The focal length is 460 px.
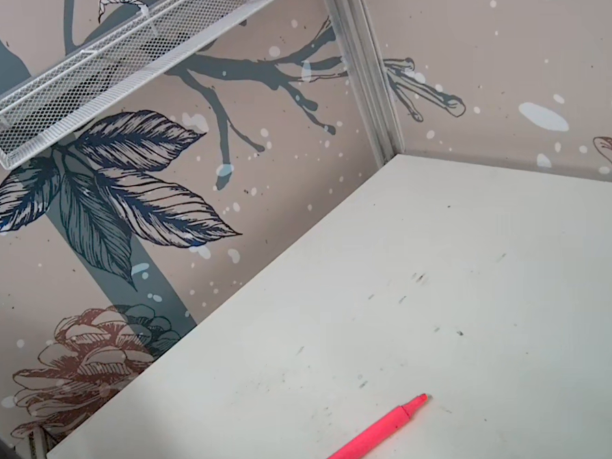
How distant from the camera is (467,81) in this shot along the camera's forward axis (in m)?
0.71

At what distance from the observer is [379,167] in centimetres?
90.0

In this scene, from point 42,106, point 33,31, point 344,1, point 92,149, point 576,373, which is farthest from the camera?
point 344,1

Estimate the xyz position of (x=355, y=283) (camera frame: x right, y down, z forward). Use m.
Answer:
(0.061, 0.068, 0.606)

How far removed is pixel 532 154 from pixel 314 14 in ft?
1.24

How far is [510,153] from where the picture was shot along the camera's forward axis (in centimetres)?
71.3

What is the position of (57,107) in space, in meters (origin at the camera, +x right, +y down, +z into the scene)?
(-0.286, -0.130, 0.509)

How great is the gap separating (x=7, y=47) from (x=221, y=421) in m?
0.48

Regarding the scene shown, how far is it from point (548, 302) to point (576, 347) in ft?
0.19

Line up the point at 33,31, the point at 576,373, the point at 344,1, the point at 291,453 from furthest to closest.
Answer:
the point at 344,1 → the point at 33,31 → the point at 291,453 → the point at 576,373

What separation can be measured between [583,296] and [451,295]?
0.12 m

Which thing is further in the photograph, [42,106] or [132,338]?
[132,338]

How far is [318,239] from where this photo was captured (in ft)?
2.38

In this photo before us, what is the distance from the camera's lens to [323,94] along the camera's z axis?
0.80 metres

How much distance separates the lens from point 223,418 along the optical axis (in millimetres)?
507

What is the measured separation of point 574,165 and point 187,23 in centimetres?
52.6

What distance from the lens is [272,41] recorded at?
72.7 cm

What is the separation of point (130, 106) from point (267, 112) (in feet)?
0.71

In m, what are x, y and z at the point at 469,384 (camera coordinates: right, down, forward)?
(0.147, 0.135, 0.434)

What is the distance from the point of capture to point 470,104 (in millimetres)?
721

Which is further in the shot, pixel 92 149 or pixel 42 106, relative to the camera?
pixel 92 149

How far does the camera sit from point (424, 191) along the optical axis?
27.97 inches

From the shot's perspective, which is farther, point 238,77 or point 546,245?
point 238,77
